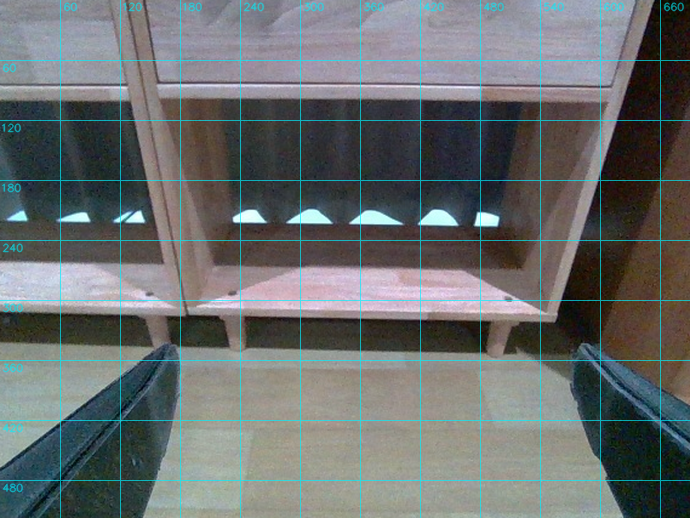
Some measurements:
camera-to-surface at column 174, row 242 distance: 70.5 centimeters.
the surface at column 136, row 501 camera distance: 8.4 centimeters.
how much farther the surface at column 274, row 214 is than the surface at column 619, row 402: 89.2 centimeters.
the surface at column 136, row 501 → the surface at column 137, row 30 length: 58.1 centimeters.
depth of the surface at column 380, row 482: 65.9 centimeters.
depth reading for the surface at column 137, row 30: 53.7 centimeters.
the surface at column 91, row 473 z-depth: 7.1 centimeters.
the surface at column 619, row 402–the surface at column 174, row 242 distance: 69.0 centimeters.
